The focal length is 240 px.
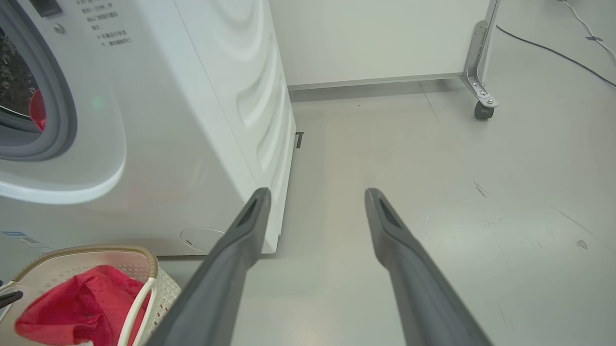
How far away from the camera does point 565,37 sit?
97.9 centimetres

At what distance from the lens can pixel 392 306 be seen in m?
0.390

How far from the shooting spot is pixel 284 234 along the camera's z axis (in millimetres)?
512

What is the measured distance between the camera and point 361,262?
44.7cm

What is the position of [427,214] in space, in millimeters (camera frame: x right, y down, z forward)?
(252, 87, 499)

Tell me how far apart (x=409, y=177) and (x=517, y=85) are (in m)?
0.586

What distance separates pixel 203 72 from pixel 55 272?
45.8 centimetres

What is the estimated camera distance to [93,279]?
348 millimetres

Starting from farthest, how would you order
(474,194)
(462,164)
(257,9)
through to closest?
(462,164)
(474,194)
(257,9)

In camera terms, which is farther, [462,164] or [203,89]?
[462,164]

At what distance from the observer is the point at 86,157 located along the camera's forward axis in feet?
0.998

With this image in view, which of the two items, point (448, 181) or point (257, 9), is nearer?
point (257, 9)

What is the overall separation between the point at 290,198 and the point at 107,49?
1.449 feet

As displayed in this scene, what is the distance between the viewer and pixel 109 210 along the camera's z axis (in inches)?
14.05

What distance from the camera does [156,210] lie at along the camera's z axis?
0.353 m

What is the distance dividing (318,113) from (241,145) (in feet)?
1.723

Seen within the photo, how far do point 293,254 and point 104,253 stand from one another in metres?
0.319

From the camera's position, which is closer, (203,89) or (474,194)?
(203,89)

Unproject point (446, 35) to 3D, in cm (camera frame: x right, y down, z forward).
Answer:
(39.4, -39.1, 66.3)

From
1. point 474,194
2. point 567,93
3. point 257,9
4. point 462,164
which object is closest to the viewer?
point 257,9

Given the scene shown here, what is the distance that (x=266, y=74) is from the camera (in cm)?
45.3

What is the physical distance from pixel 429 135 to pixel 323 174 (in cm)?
32.2

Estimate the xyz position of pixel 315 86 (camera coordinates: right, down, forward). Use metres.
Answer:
(0.028, -0.296, 0.823)
